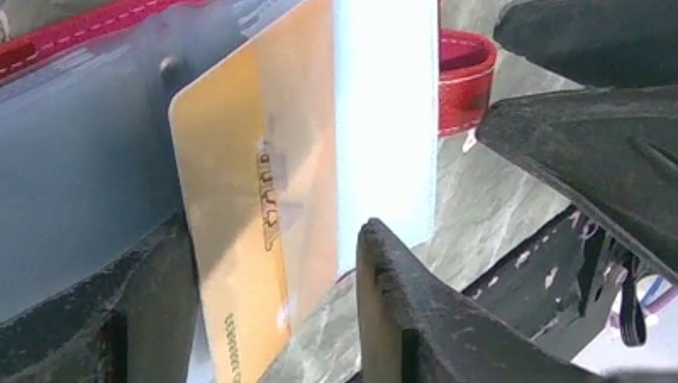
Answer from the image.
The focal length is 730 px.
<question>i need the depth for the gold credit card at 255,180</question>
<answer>0.145 m</answer>
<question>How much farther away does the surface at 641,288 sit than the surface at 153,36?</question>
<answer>0.341 m</answer>
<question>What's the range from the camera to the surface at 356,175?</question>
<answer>0.181 m</answer>
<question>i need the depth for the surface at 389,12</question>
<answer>0.163 m</answer>
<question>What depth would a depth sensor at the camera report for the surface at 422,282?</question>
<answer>0.108 m</answer>
